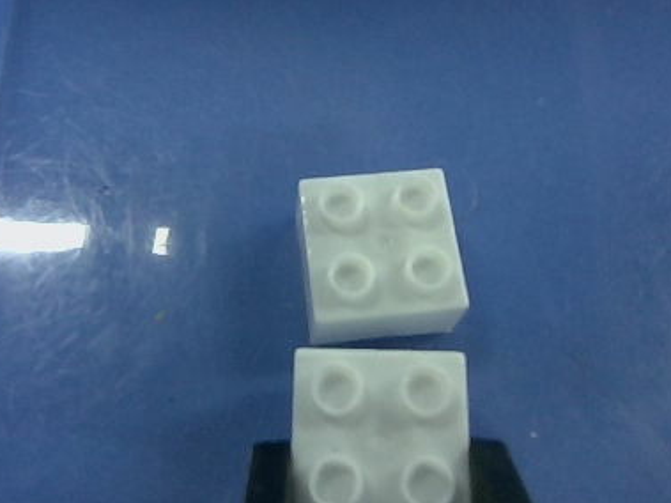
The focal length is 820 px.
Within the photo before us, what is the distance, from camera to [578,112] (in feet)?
0.69

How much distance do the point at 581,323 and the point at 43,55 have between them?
14.7 cm

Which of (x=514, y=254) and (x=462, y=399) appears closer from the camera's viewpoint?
(x=462, y=399)

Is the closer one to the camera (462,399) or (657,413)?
(462,399)

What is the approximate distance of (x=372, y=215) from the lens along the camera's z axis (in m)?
0.17

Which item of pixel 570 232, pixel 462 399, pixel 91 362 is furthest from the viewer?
pixel 570 232

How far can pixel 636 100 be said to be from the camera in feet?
0.70

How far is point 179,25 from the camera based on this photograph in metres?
0.21

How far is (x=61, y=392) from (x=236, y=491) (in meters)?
0.04

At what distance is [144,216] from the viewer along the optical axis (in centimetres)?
19.2

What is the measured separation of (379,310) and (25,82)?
0.11 m

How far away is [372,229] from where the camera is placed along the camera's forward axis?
0.569 feet

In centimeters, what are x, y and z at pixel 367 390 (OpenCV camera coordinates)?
(0.6, 2.6, 15.4)

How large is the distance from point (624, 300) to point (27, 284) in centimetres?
13.6

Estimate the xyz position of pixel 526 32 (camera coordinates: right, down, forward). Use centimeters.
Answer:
(5.1, -5.9, 21.9)

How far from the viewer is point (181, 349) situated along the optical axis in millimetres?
181

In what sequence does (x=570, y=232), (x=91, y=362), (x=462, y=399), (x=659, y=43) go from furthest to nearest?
(x=659, y=43), (x=570, y=232), (x=91, y=362), (x=462, y=399)

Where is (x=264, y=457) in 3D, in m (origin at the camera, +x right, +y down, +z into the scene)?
(-0.013, 0.038, 0.154)

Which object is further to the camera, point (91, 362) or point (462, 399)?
point (91, 362)

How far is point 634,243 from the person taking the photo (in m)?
0.20

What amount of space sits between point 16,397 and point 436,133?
11.5cm

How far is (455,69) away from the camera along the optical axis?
8.39 inches

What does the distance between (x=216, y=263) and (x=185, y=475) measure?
0.153 feet
